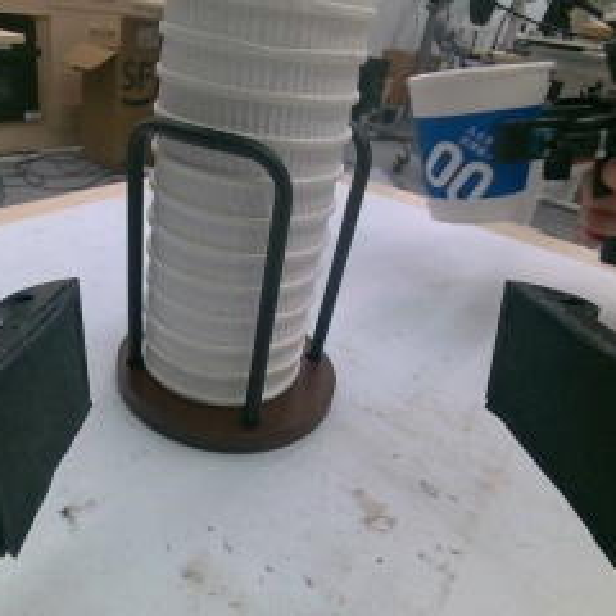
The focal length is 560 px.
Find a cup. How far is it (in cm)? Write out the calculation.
Location: (468, 98)
Edges: (481, 68), (481, 222)
Apparent size = 222 - 68 = 154 px
True size: about 9.1 cm
Depth = focal length * true size / apparent size = 560 * 9.1 / 154 = 33.1 cm
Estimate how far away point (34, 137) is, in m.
2.691
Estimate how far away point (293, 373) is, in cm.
26.1
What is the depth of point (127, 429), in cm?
24.2
